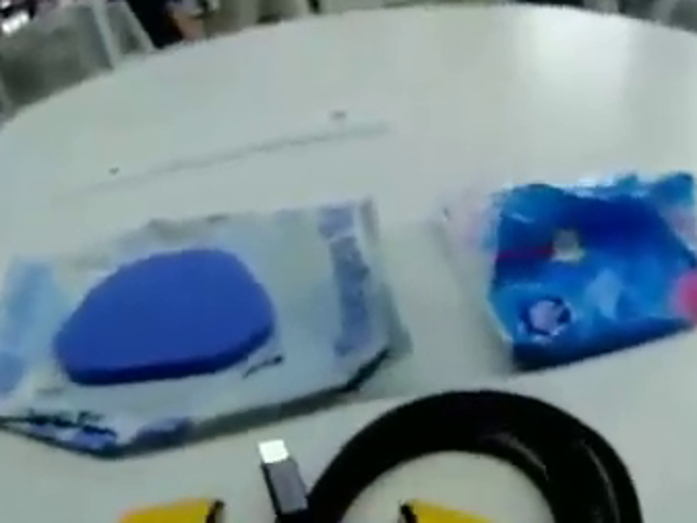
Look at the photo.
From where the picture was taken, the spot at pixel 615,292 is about 16 centimeters away.
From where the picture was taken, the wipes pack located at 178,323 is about 18 centimeters away.
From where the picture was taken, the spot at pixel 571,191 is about 17 centimeters away.
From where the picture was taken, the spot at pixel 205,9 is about 236 centimeters away.
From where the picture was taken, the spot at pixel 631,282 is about 17 centimeters away.
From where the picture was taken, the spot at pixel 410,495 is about 13 centimeters away.
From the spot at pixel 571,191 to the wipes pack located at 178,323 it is 18 centimeters.
